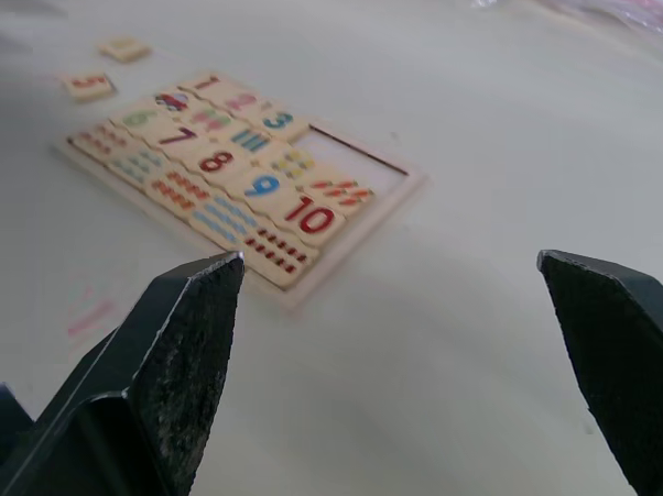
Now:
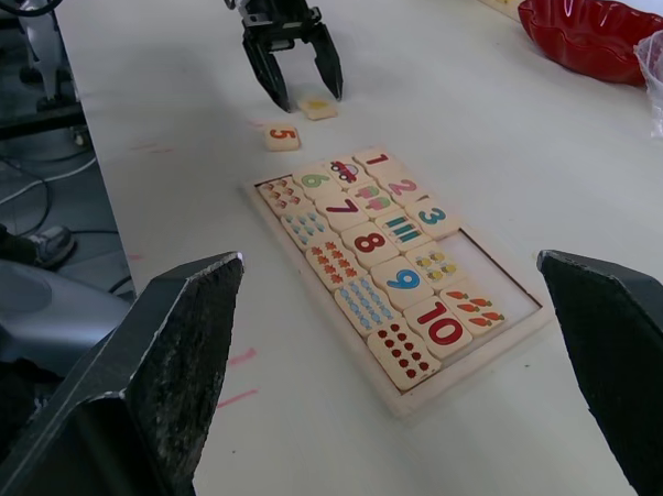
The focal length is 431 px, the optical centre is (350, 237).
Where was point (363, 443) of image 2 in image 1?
[257, 351]
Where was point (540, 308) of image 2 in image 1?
[406, 176]
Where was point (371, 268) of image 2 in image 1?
[224, 185]
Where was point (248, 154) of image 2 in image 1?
[52, 111]
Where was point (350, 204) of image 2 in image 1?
[186, 131]
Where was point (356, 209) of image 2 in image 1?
[194, 134]
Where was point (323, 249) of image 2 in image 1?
[165, 181]
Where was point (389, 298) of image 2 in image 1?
[250, 207]
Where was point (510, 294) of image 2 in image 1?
[373, 170]
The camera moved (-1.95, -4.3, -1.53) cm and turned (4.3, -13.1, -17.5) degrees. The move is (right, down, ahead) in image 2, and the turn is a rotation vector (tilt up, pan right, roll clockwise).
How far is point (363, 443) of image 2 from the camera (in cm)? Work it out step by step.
In image 1: (257, 351)
Lens distortion: small
Without the rotation = (257, 351) rotated by (-4.3, 13.1, 17.5) degrees = (320, 363)
Disparity in y = 363 - 443 = -80 px
Pixels from centre = 363 - 237 = 126 px
Depth = (focal length * move down - pixels from centre * move ahead) / disparity = (431 * (-4.3) - 126 * (-1.53)) / (-80) = (-1853.3 - (-192.78)) / (-80) = -1660.52 / (-80) = 20.8 cm
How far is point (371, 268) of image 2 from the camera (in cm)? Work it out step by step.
In image 1: (224, 185)
Lens distortion: small
Without the rotation = (224, 185) rotated by (-4.3, 13.1, 17.5) degrees = (341, 199)
Disparity in y = 199 - 268 = -69 px
Pixels from centre = 199 - 237 = -38 px
Depth = (focal length * move down - pixels from centre * move ahead) / disparity = (431 * (-4.3) - (-38) * (-1.53)) / (-69) = (-1853.3 - 58.14) / (-69) = -1911.44 / (-69) = 27.7 cm
